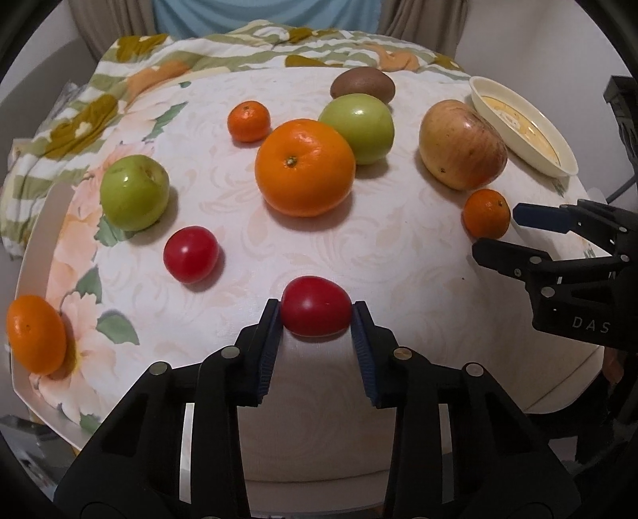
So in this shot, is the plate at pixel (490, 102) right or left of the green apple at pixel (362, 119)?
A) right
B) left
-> A)
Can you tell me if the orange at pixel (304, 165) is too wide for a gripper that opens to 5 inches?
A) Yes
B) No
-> B)
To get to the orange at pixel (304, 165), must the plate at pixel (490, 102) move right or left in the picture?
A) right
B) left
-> B)
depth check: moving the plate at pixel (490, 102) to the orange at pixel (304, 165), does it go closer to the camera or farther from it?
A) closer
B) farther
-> A)
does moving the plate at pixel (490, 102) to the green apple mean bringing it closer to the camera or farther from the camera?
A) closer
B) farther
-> A)
